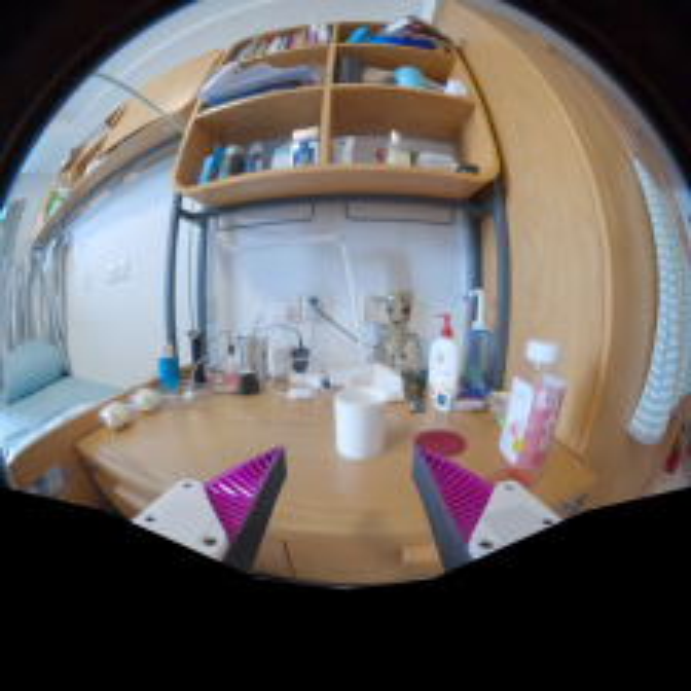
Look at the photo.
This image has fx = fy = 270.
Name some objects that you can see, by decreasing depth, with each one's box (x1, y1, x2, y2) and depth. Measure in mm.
- blue bottle: [463, 290, 494, 389]; 685 mm
- groot figurine: [373, 290, 423, 376]; 661 mm
- white pump bottle: [429, 315, 460, 401]; 547 mm
- blue bottle: [157, 346, 179, 392]; 531 mm
- blue bottle: [247, 142, 262, 173]; 530 mm
- red round coaster: [416, 429, 466, 457]; 400 mm
- white cup: [333, 389, 386, 460]; 348 mm
- pink plastic bottle: [500, 339, 565, 487]; 205 mm

